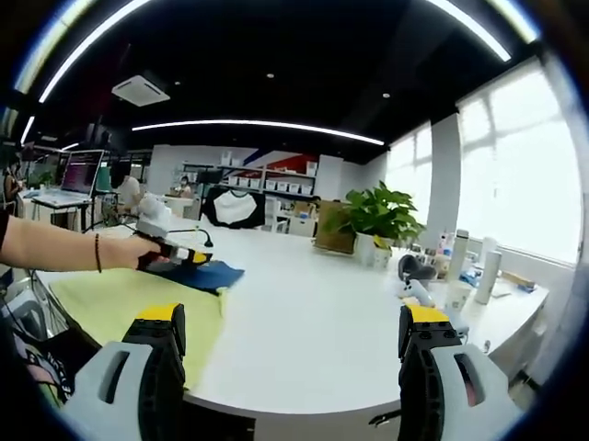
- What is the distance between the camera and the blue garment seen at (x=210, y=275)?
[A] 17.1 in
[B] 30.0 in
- [A] 17.1 in
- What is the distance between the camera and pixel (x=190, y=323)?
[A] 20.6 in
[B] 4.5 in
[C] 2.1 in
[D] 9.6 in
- [D] 9.6 in
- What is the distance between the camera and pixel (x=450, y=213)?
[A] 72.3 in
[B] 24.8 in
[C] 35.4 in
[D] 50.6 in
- [A] 72.3 in
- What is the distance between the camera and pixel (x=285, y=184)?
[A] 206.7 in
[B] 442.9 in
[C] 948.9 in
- [A] 206.7 in
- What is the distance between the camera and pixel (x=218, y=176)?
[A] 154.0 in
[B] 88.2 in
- [A] 154.0 in
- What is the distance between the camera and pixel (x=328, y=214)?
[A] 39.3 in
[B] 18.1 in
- [A] 39.3 in
